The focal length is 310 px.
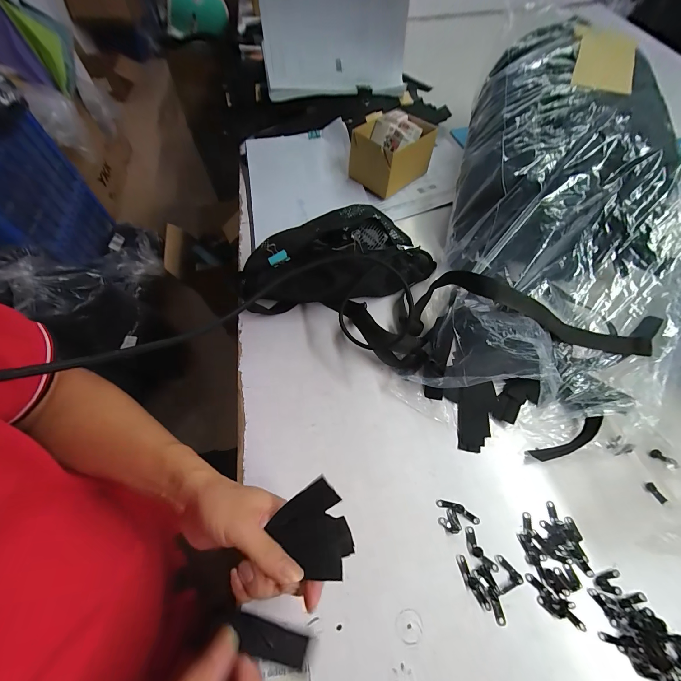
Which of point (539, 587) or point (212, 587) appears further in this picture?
point (212, 587)

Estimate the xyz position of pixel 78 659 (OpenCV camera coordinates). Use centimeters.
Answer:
(-20.6, 25.1, 24.3)

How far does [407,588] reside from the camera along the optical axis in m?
0.308

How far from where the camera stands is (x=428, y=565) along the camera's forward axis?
12.46 inches

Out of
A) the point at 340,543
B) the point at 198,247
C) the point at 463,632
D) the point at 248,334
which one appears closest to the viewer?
the point at 340,543

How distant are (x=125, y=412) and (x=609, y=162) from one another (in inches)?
25.54

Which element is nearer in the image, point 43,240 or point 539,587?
point 539,587

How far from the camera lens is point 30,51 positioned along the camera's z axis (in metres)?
1.229

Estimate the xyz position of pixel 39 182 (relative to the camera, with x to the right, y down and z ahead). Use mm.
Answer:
(-1089, -572, 1118)

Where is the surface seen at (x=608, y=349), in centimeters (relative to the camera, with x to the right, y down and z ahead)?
(33.0, 1.1, 38.1)

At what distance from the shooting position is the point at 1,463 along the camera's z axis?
242 mm

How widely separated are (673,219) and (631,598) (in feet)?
1.409

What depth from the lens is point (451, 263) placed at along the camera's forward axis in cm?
44.7

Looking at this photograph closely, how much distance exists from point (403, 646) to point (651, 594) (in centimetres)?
24.7

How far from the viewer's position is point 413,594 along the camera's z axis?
0.306 meters

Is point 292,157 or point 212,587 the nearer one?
point 212,587

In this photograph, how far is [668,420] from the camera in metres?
0.360

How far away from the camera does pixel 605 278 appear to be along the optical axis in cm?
39.9

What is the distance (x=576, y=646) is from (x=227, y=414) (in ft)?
3.606

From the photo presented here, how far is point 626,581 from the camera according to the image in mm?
306

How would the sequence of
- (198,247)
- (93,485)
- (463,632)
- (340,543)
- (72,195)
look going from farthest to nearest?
(72,195)
(198,247)
(93,485)
(463,632)
(340,543)

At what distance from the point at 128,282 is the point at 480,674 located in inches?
59.19

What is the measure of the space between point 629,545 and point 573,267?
1.059 feet
